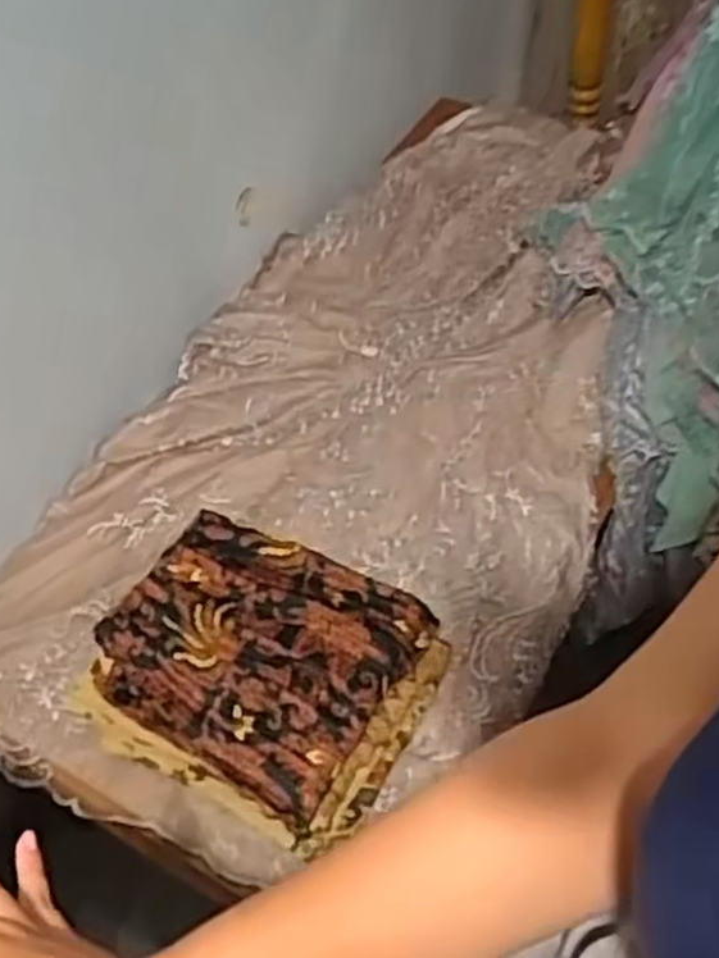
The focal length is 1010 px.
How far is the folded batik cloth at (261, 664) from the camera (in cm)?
91.3
